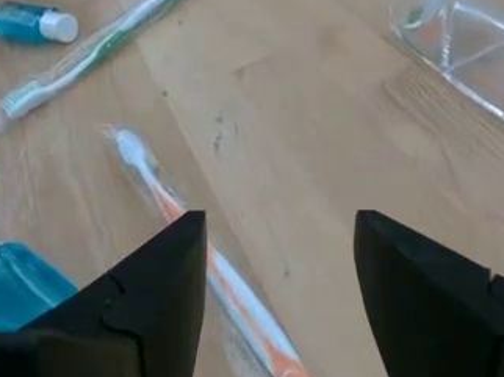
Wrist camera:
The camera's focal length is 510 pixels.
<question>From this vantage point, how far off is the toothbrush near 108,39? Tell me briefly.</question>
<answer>Estimated at 0.380 meters.</answer>
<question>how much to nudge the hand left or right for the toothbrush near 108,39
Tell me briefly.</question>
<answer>0.103 meters left, more or less.</answer>
